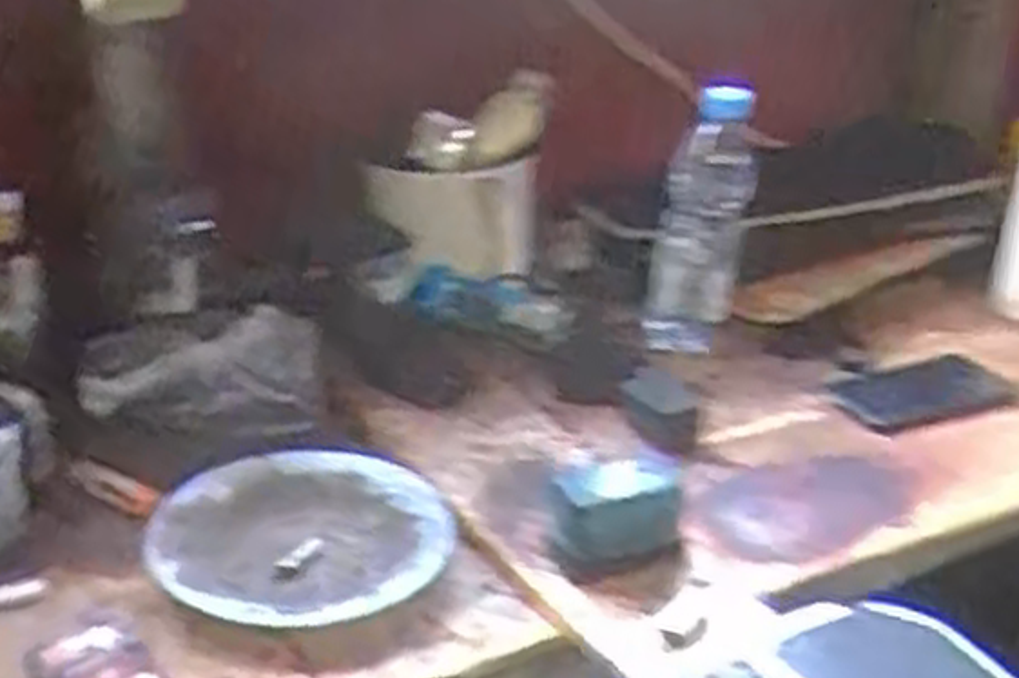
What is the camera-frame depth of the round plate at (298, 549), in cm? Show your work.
Edges: (141, 539), (458, 539)
Real span parallel to the image plane: about 21.5 cm
Span in the image = 458 - 141 = 317 px
Focal length: about 1360 px
Distance from the camera = focal length * real span / span in the image = 1360 * 21.5 / 317 = 92.2 cm
